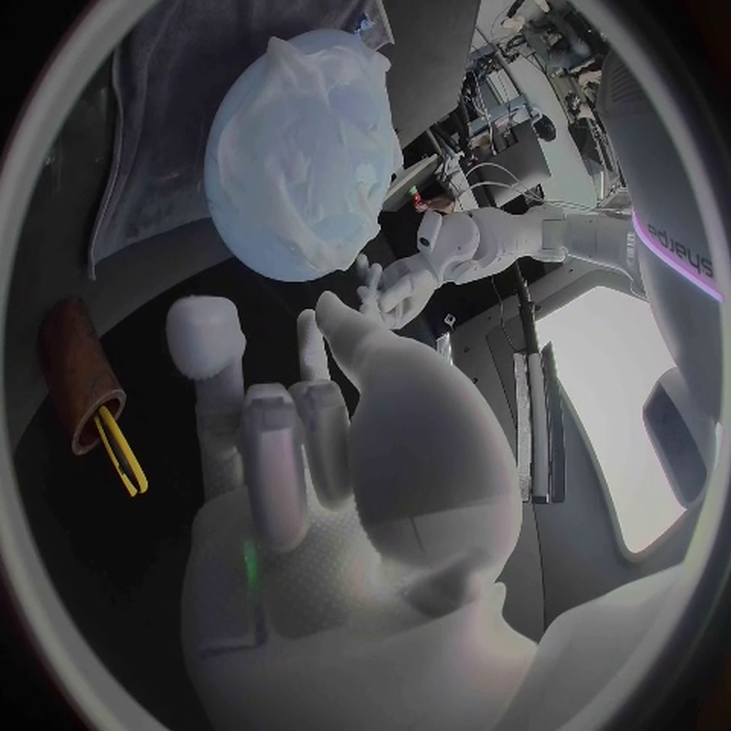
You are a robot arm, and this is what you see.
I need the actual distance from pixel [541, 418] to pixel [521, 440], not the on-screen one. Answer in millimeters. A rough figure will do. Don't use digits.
Seventy-seven millimetres.

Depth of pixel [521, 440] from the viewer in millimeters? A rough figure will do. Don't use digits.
Four hundred forty-six millimetres.

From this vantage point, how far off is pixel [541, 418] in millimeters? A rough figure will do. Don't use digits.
Four hundred twenty-eight millimetres.

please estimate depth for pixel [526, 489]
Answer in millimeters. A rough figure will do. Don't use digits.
Three hundred ninety millimetres.

